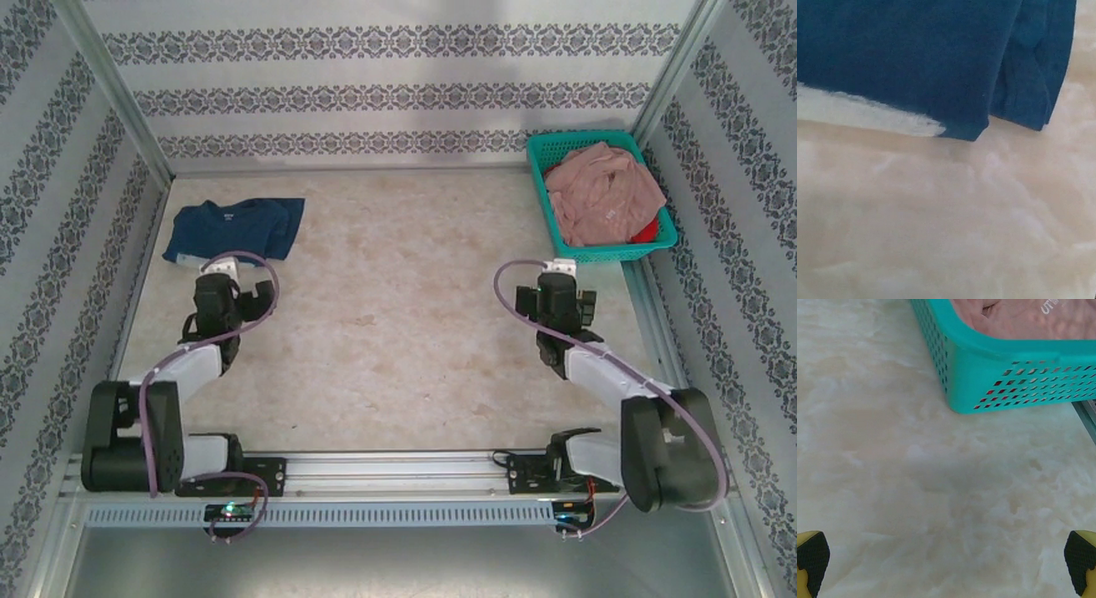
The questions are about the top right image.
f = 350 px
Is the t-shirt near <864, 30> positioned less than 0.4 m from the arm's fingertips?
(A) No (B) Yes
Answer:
B
